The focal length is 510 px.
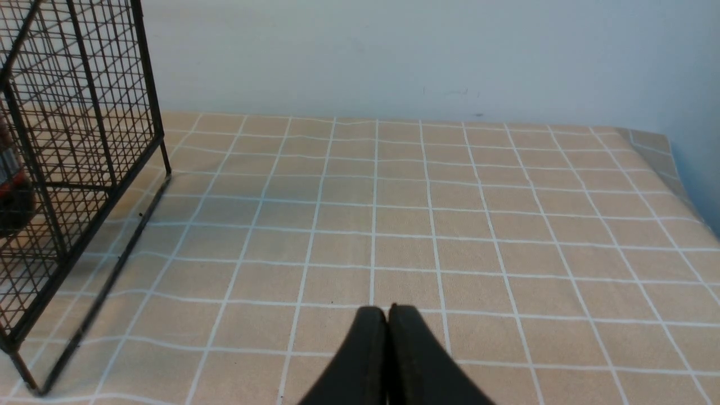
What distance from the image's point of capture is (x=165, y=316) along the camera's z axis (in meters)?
0.328

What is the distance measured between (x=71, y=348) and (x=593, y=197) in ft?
1.343

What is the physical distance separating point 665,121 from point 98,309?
60.2 centimetres

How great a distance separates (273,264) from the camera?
1.213ft

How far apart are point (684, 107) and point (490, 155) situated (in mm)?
256

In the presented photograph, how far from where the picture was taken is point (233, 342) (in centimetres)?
30.9

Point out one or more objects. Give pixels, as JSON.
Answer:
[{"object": "rack", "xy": [72, 140]}]

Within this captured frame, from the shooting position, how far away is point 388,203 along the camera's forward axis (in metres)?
0.437

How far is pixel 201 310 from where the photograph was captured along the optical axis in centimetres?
33.2

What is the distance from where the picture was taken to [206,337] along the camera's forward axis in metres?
0.313

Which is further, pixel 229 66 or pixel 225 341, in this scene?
pixel 229 66

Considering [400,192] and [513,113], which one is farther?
[513,113]

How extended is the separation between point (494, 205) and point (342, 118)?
0.224 meters

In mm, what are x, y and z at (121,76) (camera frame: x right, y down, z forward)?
(-266, -145, 549)

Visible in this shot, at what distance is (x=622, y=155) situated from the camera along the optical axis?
51.4 cm

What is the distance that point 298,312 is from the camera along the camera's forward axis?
1.084 feet

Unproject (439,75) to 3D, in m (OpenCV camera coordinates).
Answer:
(0.076, -0.150, 0.564)

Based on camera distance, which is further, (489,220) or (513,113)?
(513,113)
